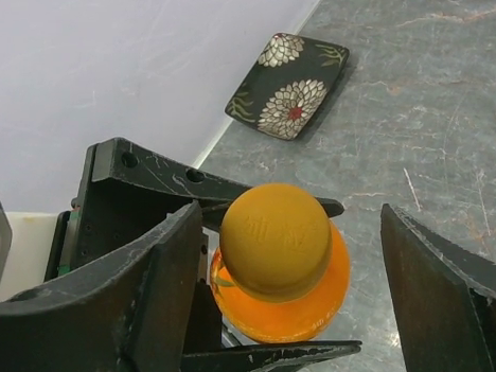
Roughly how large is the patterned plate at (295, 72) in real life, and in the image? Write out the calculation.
Real size ≈ 19.4 cm
Edge pixels: (257, 129), (317, 40)
Size in the image = √((317 - 257)² + (129 - 40)²) = 107 px
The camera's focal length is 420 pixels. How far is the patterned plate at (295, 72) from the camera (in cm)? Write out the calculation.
Distance from the camera = focal length · real size / size in the image = 420 · 19.4 / 107 = 76.1 cm
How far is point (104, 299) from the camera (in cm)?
7.4
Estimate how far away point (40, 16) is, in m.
0.569
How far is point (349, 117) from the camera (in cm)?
66.3
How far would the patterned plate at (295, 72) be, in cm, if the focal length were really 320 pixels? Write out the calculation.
Distance from the camera = focal length · real size / size in the image = 320 · 19.4 / 107 = 58.0 cm
